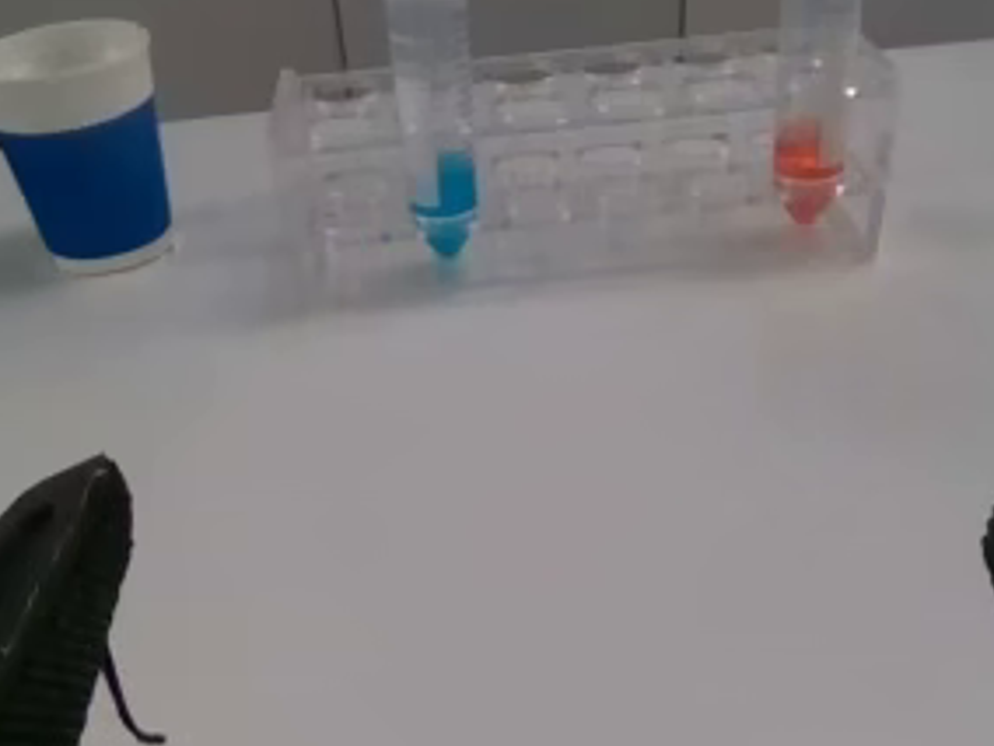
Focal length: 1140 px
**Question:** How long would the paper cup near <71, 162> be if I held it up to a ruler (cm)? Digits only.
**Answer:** 10.5

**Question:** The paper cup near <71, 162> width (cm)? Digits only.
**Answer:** 6.2

